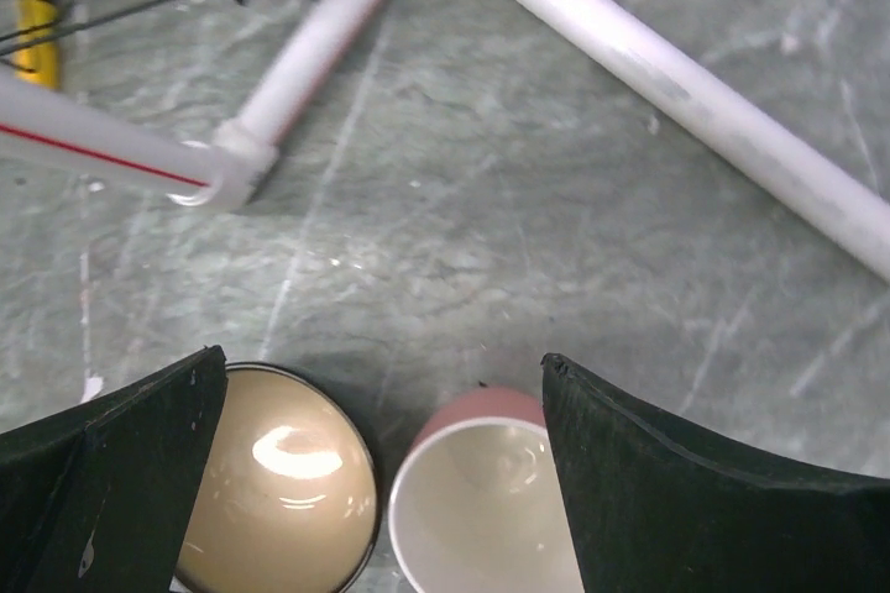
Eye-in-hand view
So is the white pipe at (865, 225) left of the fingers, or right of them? right
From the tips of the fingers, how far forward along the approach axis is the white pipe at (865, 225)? 10.1 centimeters
